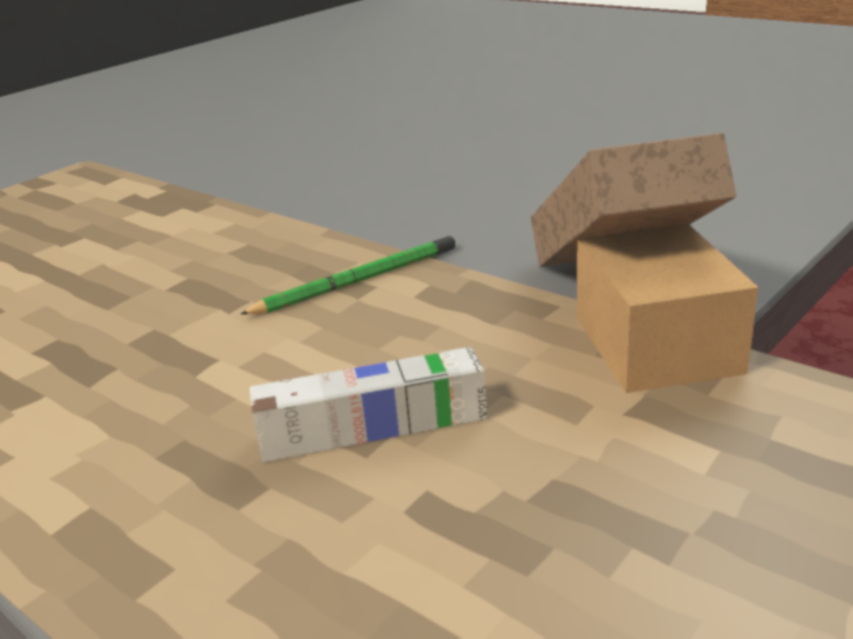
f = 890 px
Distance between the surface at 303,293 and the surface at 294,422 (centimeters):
11.5 cm
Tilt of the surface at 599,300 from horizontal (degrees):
90 deg
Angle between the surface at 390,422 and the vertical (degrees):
0 deg
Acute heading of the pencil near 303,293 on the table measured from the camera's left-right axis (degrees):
33 deg
